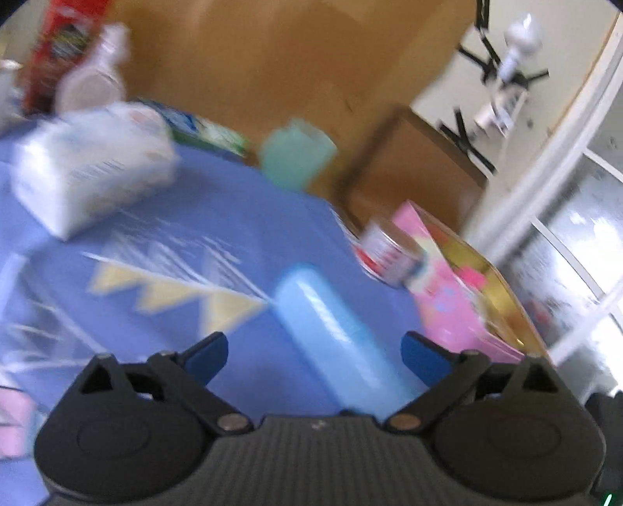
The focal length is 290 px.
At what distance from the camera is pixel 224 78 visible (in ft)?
1.350

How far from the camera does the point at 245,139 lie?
444mm

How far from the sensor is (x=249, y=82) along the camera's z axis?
1.396ft

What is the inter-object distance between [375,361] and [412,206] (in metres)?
0.397

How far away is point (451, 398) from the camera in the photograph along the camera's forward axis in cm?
6.4

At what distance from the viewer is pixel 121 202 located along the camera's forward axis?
212 millimetres

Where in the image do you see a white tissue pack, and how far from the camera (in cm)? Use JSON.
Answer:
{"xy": [92, 170], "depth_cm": 16.3}

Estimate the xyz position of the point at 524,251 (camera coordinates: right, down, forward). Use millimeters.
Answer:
(587, -11, 642)

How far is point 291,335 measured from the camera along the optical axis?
0.219m

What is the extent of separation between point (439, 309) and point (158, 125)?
0.373 m

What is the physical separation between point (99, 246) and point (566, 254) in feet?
2.869

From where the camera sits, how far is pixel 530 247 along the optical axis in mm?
628

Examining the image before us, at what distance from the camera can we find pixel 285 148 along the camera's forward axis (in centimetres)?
41.7

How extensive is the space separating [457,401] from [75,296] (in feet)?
0.667

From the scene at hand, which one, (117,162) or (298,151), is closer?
(117,162)

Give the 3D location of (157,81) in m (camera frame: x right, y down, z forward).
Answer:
(-0.265, -0.298, 0.383)

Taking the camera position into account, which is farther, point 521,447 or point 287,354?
point 287,354

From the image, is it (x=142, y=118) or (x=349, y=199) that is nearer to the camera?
(x=142, y=118)
